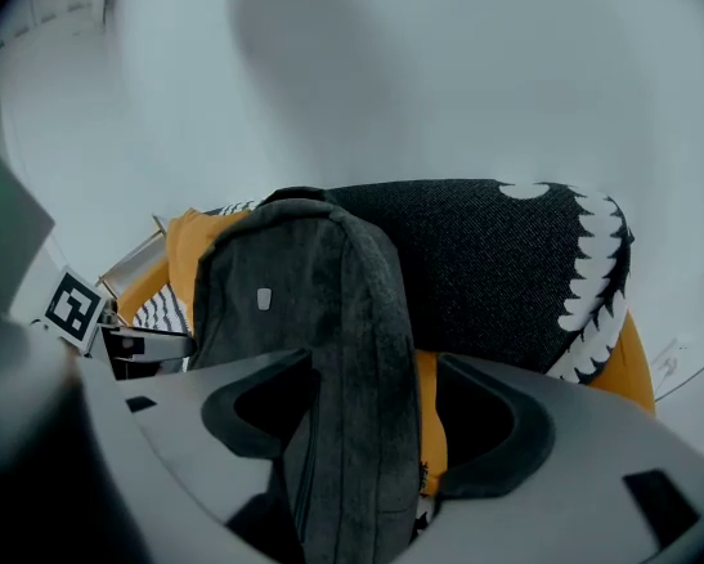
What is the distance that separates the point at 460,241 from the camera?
0.158m

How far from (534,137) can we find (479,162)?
60mm

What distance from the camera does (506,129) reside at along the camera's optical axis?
0.113 meters

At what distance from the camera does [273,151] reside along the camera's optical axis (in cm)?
28.1

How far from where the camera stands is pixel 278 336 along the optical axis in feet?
0.610

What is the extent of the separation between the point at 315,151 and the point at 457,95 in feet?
0.641

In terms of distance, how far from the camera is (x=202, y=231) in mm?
277

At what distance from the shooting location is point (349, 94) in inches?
6.48

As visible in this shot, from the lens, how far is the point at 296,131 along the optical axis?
234 millimetres

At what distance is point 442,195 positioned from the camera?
0.535 feet

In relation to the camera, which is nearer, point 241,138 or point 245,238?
point 245,238

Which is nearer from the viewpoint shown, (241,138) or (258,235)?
(258,235)

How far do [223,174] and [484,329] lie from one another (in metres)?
0.615

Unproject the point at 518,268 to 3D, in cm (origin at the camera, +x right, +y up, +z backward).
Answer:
(14.1, 0.8, -13.2)

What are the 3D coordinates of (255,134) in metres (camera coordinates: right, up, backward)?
(-0.179, 0.256, -0.274)

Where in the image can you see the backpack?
(326, 322)

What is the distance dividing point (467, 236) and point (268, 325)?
21.2 cm

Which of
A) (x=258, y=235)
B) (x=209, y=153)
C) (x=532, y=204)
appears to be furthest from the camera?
(x=209, y=153)
